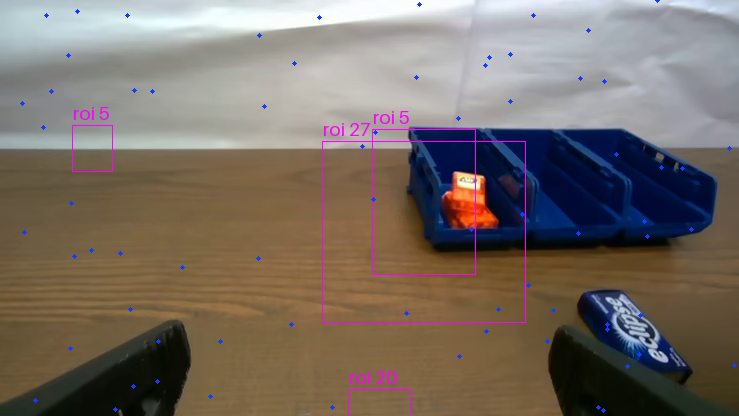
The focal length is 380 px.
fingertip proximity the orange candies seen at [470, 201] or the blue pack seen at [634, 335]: the blue pack
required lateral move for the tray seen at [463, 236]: right
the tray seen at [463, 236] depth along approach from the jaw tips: 10.1 inches
